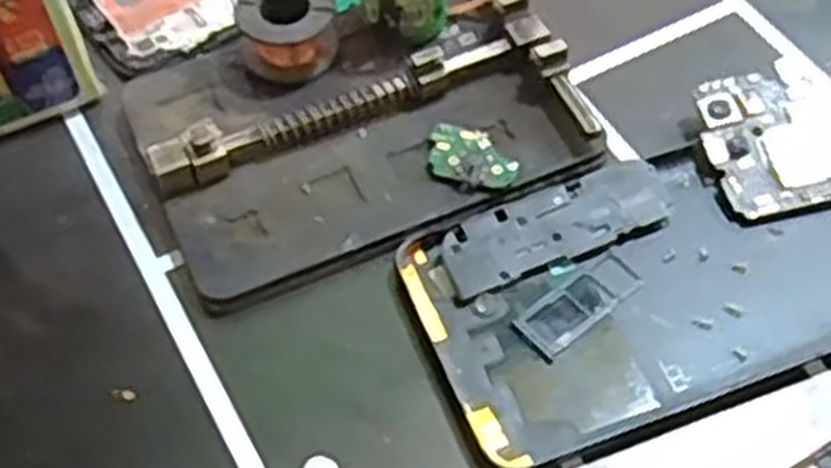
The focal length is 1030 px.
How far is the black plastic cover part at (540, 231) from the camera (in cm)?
29.2
